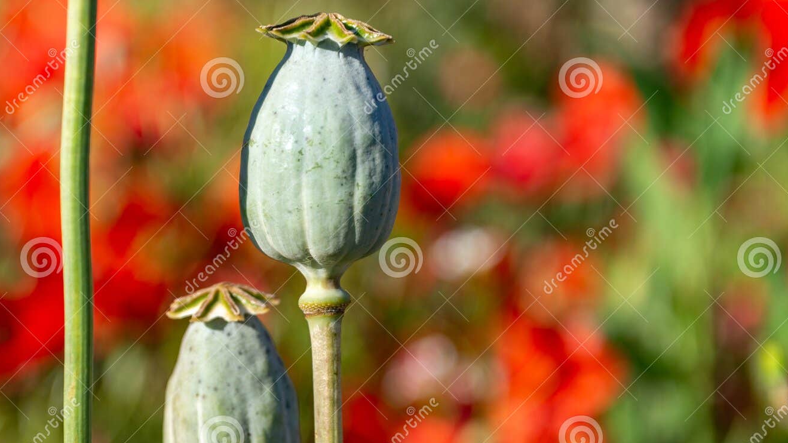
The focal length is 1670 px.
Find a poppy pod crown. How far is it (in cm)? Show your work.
Pixel: (325, 30)
Edge pixels: (258, 27), (394, 40)
Size in the image = sqrt((394 - 258)^2 + (40 - 27)^2) = 137 px
Real size: about 2.4 cm
Distance = focal length * real size / size in the image = 1670 * 2.4 / 137 = 29.3 cm
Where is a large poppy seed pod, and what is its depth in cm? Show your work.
Pixel: (321, 149)
Edge pixels: (315, 280), (327, 14)
Size in the image = sqrt((327 - 315)^2 + (280 - 14)^2) = 266 px
Real size: about 4.7 cm
Distance = focal length * real size / size in the image = 1670 * 4.7 / 266 = 29.5 cm
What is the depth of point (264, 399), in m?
0.330
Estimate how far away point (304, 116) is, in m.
0.292
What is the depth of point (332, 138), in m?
0.291
